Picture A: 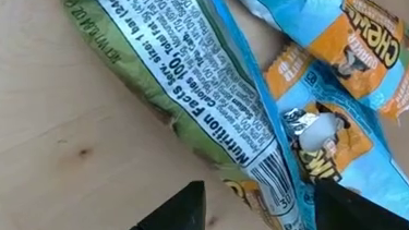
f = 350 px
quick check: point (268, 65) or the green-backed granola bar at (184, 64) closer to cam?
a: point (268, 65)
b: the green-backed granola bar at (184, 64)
b
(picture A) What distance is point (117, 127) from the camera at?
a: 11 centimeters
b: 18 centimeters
a
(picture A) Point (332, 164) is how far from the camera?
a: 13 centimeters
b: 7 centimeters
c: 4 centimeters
a
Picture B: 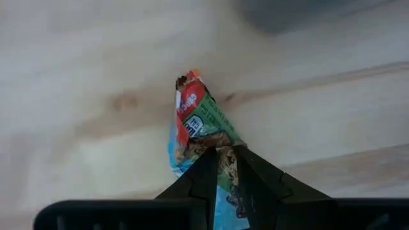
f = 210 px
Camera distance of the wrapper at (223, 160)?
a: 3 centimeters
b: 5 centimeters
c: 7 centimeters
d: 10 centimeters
d
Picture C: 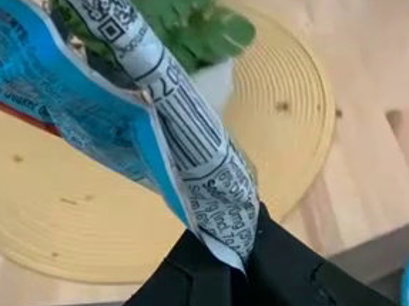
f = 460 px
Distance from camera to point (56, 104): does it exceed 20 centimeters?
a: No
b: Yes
a
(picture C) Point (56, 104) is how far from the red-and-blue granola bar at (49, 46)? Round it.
1 centimeter
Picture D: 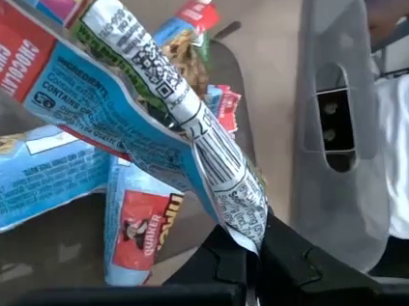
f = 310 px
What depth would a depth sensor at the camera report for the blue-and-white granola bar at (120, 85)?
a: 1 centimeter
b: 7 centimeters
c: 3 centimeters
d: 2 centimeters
b
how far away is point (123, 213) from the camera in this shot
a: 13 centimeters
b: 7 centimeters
a
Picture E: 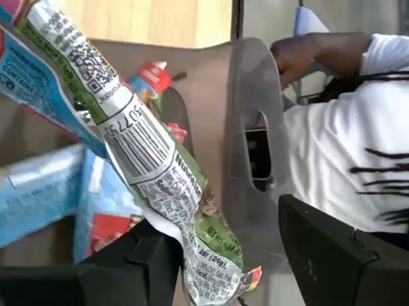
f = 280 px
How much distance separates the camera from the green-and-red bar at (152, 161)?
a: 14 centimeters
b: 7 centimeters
b
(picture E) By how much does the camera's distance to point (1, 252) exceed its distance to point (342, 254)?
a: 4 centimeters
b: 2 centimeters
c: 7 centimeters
c
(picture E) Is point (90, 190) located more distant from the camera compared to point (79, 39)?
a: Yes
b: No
a
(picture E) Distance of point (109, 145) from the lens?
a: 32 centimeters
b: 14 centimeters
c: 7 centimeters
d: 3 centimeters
c
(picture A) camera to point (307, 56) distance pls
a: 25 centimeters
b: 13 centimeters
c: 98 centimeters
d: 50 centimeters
b
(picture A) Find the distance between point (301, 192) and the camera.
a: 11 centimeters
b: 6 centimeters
a
